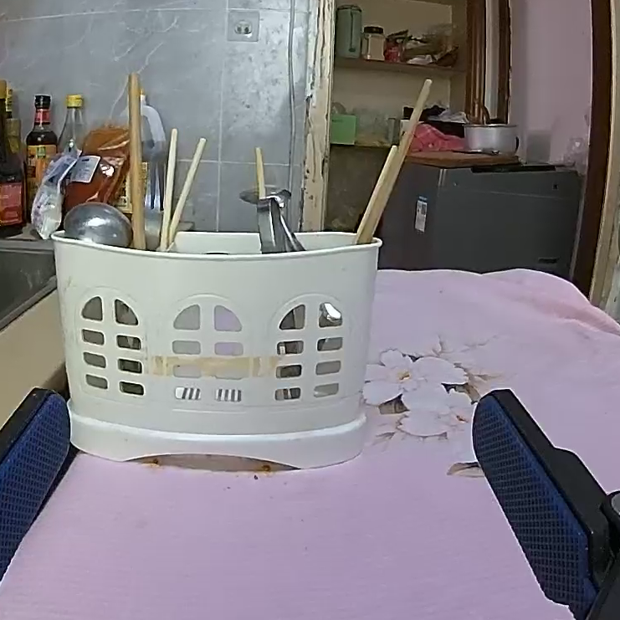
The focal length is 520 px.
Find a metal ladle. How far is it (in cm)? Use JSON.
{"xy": [274, 235], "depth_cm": 31.1}
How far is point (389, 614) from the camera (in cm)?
16.8
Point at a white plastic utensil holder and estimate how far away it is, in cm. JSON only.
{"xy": [214, 345], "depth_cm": 26.1}
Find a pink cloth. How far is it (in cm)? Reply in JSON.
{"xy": [358, 617], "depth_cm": 16.7}
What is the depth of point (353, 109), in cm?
221.9
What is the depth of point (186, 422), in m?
0.269
